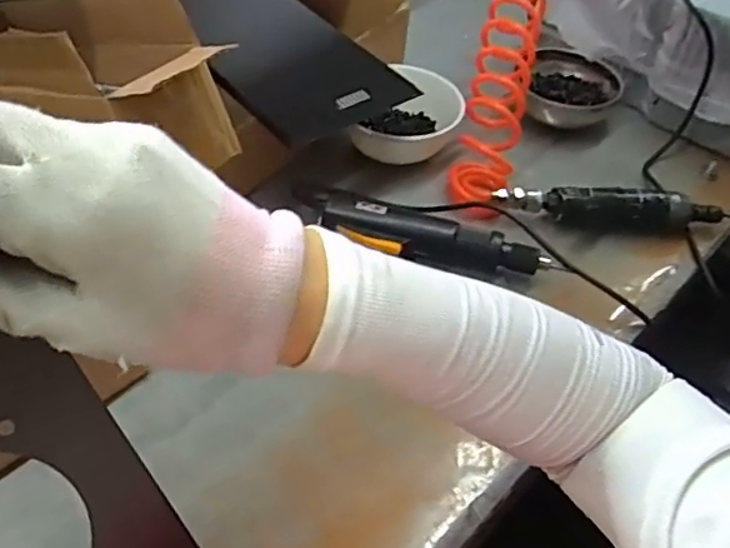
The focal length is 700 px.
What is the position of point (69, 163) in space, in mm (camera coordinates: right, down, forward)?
(-88, -33, 211)

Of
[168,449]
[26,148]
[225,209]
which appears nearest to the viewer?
[26,148]

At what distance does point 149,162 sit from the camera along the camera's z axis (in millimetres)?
221

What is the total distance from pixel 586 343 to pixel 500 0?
68.0 cm

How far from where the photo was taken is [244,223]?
249 millimetres

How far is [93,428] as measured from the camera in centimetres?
29.9

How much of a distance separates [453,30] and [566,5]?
7.33 inches

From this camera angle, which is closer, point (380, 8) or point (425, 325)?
point (425, 325)

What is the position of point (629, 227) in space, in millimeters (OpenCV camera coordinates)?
(273, -48, 708)

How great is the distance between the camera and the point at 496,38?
831 millimetres

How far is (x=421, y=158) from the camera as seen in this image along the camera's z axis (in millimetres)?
764

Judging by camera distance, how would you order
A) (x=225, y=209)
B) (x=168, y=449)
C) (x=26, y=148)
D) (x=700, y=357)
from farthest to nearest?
(x=700, y=357) → (x=168, y=449) → (x=225, y=209) → (x=26, y=148)

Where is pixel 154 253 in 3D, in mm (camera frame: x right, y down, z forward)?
(-65, -6, 217)

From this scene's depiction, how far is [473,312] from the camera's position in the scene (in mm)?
303

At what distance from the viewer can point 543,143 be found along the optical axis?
848 mm

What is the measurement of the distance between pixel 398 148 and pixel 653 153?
0.313 m

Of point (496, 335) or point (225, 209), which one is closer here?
point (225, 209)

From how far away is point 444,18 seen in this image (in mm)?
1061

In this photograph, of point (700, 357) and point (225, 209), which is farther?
point (700, 357)

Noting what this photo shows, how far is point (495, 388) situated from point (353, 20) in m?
0.698

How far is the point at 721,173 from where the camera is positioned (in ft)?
2.639

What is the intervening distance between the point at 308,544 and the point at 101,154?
356 mm

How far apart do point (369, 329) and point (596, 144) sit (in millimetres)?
655
